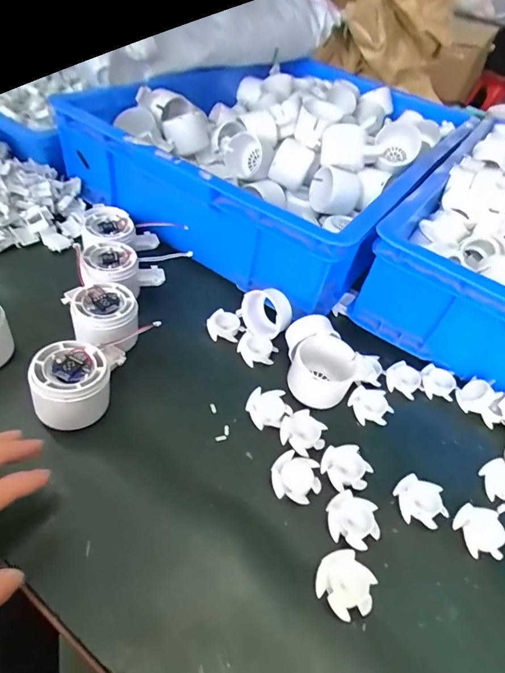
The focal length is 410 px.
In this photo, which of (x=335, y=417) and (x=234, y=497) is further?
(x=335, y=417)

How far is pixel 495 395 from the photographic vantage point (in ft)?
1.355

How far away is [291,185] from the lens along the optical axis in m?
0.591

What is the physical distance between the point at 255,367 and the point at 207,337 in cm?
6.0

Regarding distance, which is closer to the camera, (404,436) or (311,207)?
(404,436)

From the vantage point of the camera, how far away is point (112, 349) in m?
0.373

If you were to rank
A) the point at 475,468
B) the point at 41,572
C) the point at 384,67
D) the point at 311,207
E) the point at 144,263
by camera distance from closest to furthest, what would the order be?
1. the point at 41,572
2. the point at 475,468
3. the point at 144,263
4. the point at 311,207
5. the point at 384,67

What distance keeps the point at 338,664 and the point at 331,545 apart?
0.072 metres

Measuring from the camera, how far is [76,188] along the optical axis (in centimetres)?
58.2

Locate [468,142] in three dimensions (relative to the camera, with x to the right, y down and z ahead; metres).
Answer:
(0.342, -0.306, 0.654)

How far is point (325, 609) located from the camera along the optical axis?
283mm

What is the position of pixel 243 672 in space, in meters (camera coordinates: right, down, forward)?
(-0.006, 0.205, 0.253)

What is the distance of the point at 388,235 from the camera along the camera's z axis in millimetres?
428

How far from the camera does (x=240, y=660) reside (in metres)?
0.257

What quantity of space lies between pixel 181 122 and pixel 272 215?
10.47 inches

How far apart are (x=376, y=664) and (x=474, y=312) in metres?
0.302

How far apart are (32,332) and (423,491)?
0.400m

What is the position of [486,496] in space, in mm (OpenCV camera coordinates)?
(206, 140, 364)

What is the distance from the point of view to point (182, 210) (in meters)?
0.600

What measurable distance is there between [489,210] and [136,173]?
0.433m

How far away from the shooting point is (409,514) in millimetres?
337

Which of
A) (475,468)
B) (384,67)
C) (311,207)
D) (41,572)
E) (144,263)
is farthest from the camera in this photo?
(384,67)
